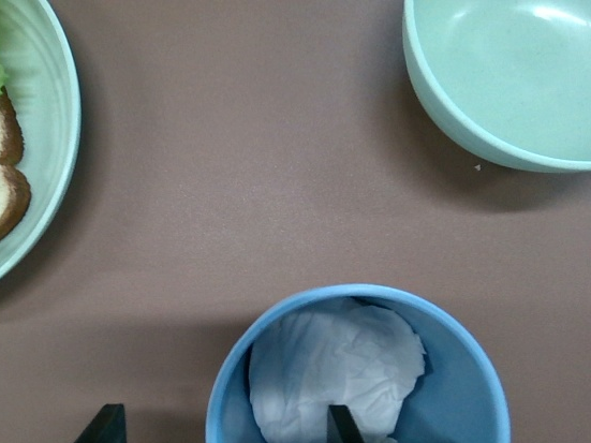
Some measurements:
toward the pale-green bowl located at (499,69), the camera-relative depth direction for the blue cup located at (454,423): farther
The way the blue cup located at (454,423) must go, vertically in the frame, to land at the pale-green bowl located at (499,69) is up.
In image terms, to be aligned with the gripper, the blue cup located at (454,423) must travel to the left.
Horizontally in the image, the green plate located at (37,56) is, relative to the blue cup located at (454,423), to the left.
